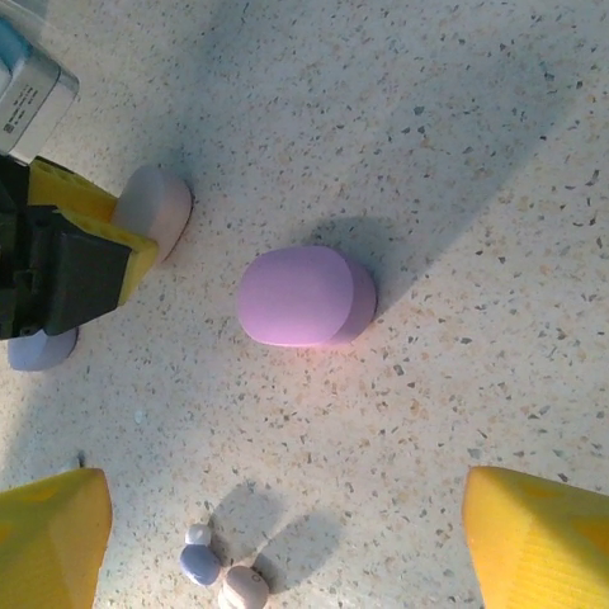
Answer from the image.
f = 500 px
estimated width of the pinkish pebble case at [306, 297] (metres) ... 0.04
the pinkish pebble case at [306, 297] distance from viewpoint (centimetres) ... 19
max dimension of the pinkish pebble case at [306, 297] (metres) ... 0.06
